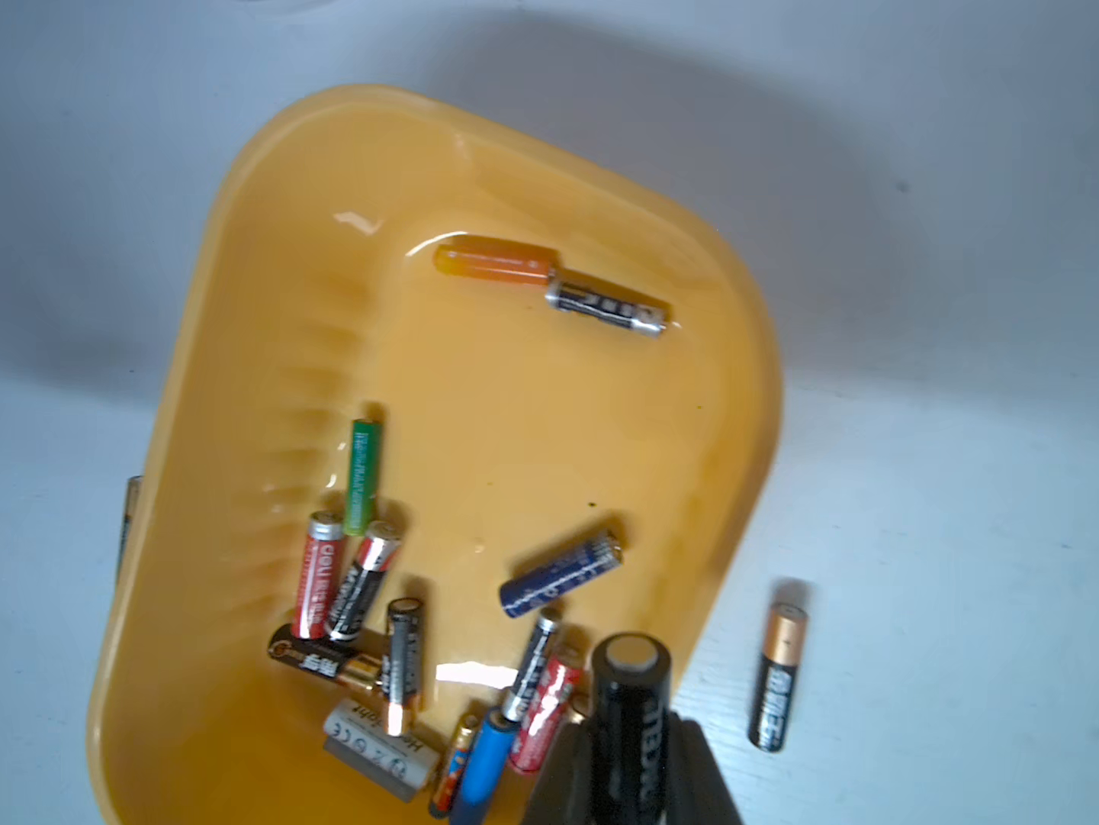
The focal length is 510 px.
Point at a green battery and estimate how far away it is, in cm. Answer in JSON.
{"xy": [364, 430], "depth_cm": 19.7}
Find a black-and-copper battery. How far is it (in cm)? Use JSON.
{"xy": [786, 618], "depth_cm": 17.8}
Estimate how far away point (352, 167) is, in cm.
15.4
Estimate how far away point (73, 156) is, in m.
0.216
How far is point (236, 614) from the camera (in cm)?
19.9
